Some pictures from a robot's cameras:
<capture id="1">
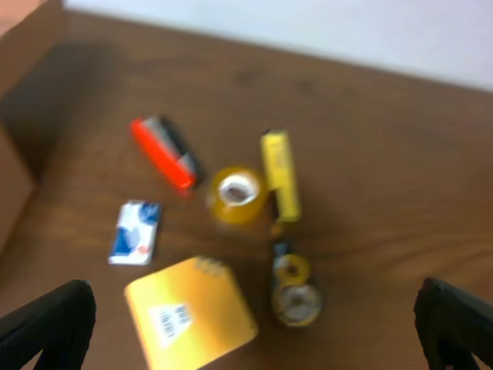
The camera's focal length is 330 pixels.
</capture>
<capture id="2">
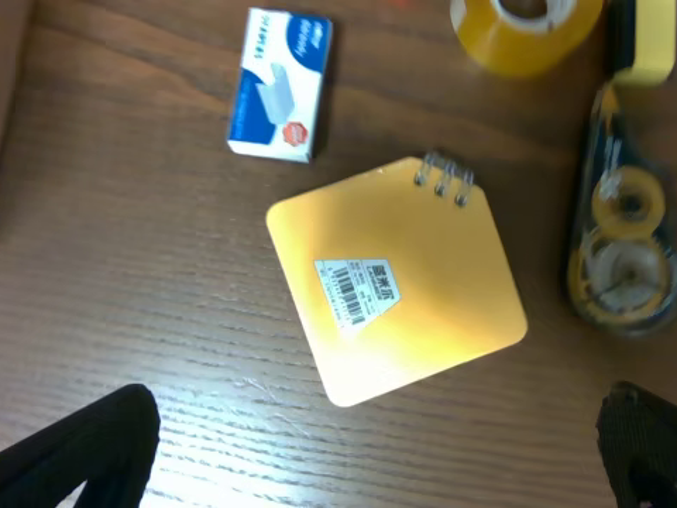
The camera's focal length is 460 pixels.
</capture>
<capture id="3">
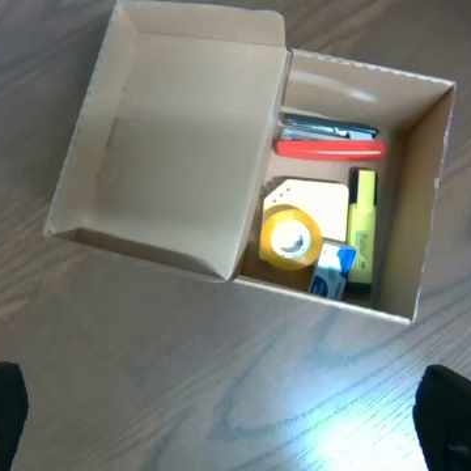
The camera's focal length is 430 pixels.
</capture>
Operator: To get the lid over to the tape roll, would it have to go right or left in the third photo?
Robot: right
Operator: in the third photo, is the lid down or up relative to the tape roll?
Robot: up
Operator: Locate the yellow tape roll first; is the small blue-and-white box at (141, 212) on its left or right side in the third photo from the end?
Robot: left
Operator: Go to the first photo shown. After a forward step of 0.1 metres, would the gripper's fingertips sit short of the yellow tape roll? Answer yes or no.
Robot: yes
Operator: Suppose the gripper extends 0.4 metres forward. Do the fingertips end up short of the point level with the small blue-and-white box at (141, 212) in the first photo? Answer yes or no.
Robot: no
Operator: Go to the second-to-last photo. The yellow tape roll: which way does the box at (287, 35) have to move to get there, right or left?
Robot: right
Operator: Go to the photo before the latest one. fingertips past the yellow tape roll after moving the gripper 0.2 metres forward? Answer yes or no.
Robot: yes
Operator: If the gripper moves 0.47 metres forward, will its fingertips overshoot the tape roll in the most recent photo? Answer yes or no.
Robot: yes
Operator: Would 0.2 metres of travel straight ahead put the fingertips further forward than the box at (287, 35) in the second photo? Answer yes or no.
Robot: yes
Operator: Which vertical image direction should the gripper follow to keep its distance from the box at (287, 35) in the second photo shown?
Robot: down
